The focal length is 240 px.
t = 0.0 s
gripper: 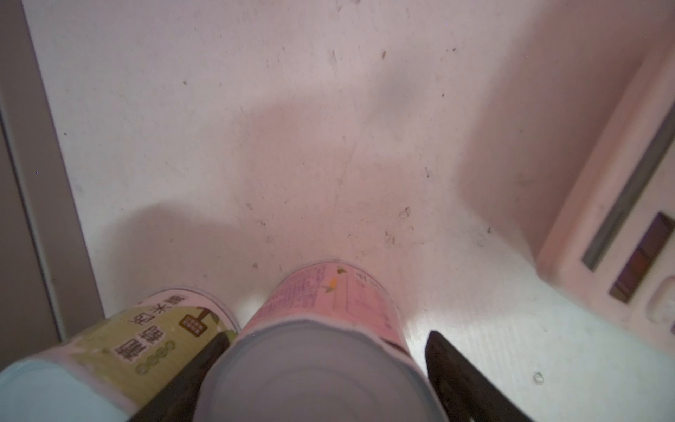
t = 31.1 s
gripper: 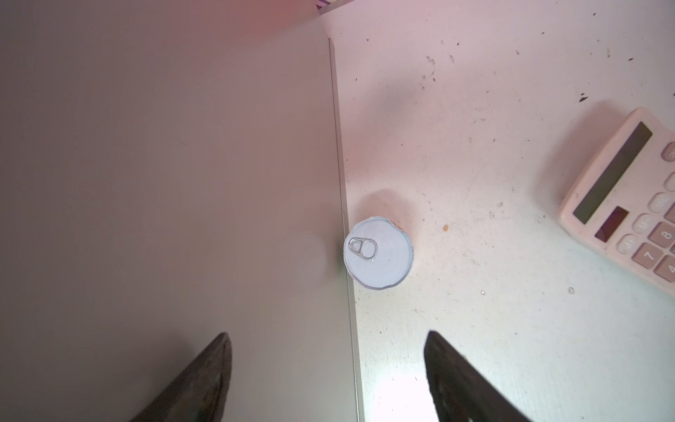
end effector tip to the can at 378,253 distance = 17cm
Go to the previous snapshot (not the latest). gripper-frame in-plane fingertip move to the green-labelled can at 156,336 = 7cm to the left, 0cm up
